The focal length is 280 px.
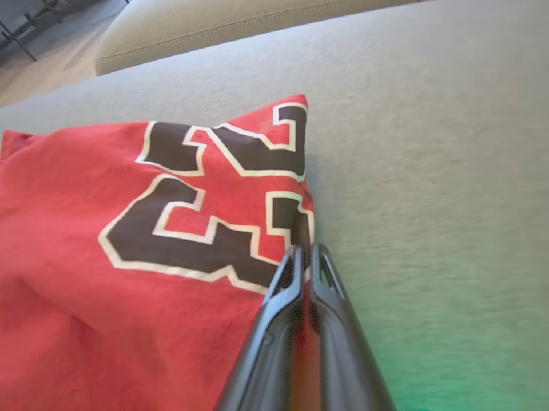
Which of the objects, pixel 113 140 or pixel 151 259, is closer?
pixel 151 259

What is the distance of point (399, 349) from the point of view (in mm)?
96

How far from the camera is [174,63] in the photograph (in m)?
0.29

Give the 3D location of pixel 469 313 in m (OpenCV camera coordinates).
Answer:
(0.070, 0.039, 0.095)

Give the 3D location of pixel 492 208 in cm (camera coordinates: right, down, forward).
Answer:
(9.2, 0.1, 11.0)

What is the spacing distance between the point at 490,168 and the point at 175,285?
0.14 meters

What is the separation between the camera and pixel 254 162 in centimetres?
13.1

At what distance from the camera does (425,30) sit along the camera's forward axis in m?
0.20

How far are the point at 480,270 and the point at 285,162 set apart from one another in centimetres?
8.9

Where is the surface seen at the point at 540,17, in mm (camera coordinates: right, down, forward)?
(188, -135, 175)

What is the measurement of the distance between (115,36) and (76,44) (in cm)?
163.2

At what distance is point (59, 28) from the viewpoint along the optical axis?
202.8 centimetres

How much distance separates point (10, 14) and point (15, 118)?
8.101 ft

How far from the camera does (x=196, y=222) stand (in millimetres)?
128

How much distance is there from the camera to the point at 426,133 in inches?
5.57

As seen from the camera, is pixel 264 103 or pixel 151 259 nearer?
pixel 151 259

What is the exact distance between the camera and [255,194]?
4.98 inches

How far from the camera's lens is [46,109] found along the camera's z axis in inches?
12.35

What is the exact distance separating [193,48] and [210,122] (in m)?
0.31

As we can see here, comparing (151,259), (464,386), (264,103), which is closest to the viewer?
(464,386)

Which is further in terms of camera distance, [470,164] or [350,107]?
[350,107]

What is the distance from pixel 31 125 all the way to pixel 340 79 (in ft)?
1.00

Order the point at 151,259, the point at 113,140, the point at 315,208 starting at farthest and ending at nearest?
the point at 113,140, the point at 315,208, the point at 151,259
